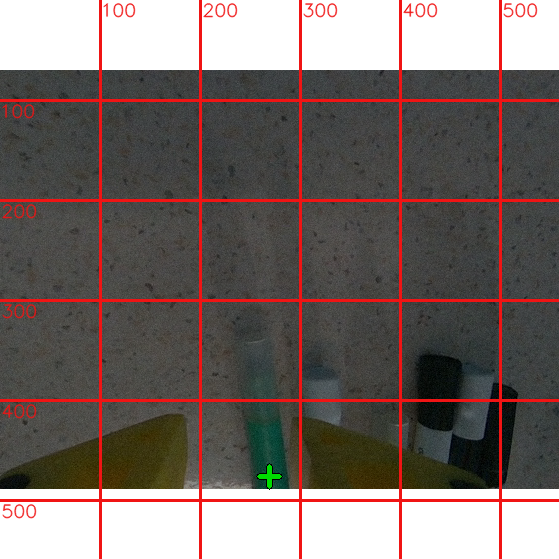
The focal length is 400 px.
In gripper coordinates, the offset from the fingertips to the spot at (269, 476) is 0.5 inches to the right, 2.9 inches down and 1.9 inches forward.
